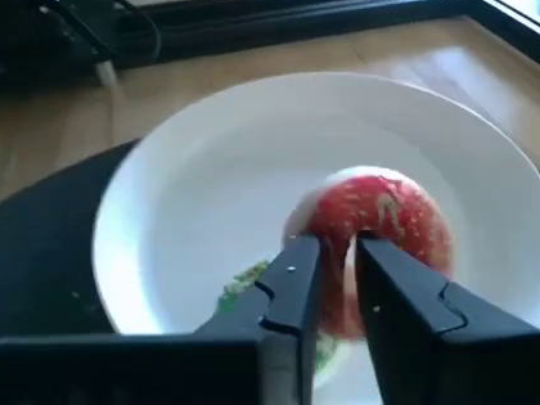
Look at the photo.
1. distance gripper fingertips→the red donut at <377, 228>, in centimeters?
1.2
